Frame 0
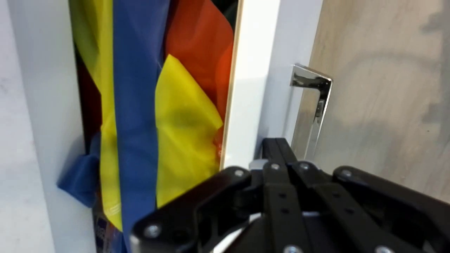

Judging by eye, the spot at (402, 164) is 887 mm from the camera.
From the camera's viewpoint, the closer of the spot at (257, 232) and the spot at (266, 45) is the spot at (257, 232).
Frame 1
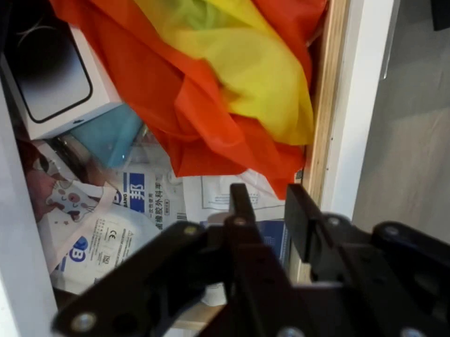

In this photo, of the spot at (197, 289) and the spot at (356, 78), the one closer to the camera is the spot at (197, 289).
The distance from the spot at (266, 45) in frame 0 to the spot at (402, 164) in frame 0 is 967 mm.
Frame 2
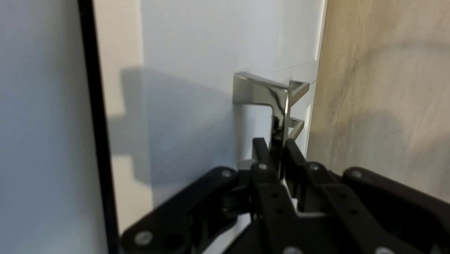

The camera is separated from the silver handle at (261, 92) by 150 mm.
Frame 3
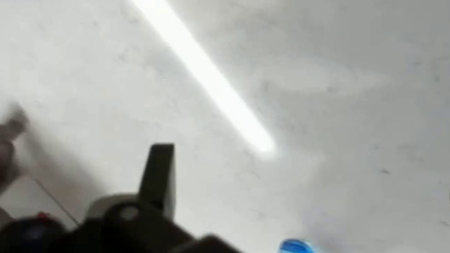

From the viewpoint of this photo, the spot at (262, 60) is 350 mm away.
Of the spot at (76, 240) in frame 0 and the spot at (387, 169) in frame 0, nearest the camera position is the spot at (76, 240) in frame 0.
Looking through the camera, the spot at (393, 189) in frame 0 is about 107 mm away.
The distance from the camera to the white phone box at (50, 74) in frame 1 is 304 mm.
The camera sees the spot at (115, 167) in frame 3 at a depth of 482 mm.
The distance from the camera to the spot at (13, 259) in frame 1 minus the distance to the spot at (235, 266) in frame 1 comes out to 171 mm.
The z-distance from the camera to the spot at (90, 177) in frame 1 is 363 mm.
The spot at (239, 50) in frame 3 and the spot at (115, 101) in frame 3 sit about 130 mm from each other.
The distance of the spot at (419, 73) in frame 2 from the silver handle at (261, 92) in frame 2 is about 802 mm.
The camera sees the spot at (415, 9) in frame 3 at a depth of 291 mm.
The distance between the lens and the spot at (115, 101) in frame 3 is 428 mm.
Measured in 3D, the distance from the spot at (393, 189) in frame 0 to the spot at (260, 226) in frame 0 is 61 mm.
